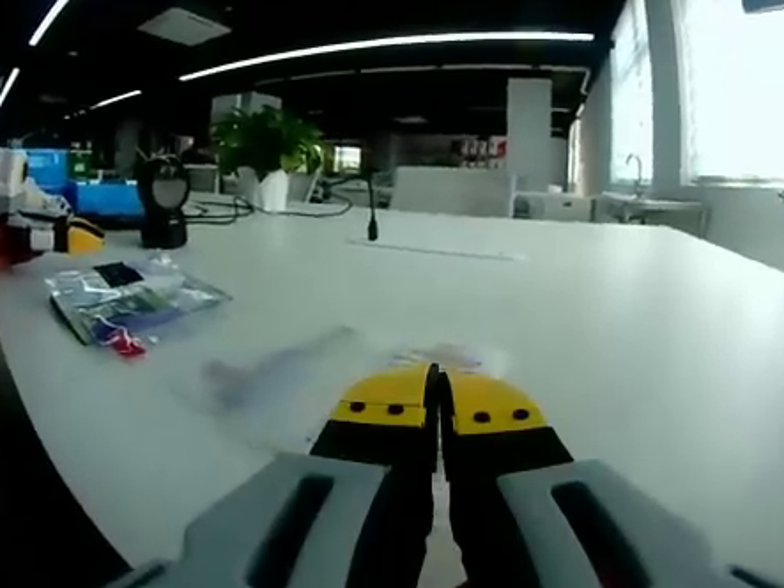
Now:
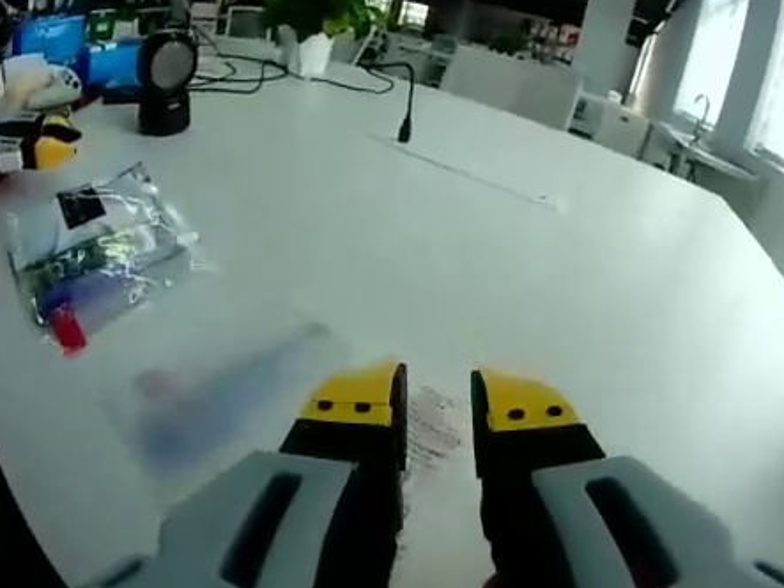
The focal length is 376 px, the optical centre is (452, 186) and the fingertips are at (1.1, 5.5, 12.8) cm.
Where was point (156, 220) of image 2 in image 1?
[190, 285]
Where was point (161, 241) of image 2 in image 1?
[199, 297]
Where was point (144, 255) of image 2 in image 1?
[187, 304]
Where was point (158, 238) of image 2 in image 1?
[196, 295]
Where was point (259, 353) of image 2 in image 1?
[305, 348]
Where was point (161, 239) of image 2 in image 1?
[199, 296]
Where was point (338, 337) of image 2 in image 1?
[367, 337]
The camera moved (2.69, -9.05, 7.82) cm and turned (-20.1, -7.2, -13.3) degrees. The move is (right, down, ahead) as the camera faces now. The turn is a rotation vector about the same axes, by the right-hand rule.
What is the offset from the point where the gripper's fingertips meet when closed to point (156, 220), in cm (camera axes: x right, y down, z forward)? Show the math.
Match in image 1: (190, 285)
Lens distortion: large, but it mostly cancels out here
Without the rotation = (190, 285) rotated by (20.1, 7.2, 13.3) degrees = (256, 97)
Shift in y = 97 - 220 = -123 px
Pixels from centre = 97 - 186 = -89 px
Depth = (focal length · move down - pixels from centre · move ahead) / shift = (376 · (-9.05) - (-89) · 7.82) / (-123) = (-3402.8 - (-695.98)) / (-123) = -2706.82 / (-123) = 22.0 cm
Right of the camera ≈ -22.7 cm
Down from the camera ≈ 2.6 cm
Offset = (right, down, depth) - fingertips = (-22.7, 2.6, 22.0) - (1.1, 5.5, 12.8) = (-23.8, -2.9, 9.2) cm
Between the fingers? no
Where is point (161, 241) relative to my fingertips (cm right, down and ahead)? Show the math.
Match in image 1: (199, 297)
Lens distortion: large, but it mostly cancels out here
Without the rotation = (199, 297) rotated by (20.1, 7.2, 13.3) degrees = (263, 110)
Shift in y = 110 - 241 = -131 px
Pixels from centre = 110 - 186 = -76 px
Depth = (focal length · move down - pixels from centre · move ahead) / shift = (376 · (-9.05) - (-76) · 7.82) / (-131) = (-3402.8 - (-594.32)) / (-131) = -2808.48 / (-131) = 21.4 cm
Right of the camera ≈ -21.6 cm
Down from the camera ≈ 4.1 cm
Offset = (right, down, depth) - fingertips = (-21.6, 4.1, 21.4) - (1.1, 5.5, 12.8) = (-22.7, -1.4, 8.6) cm
Between the fingers? no
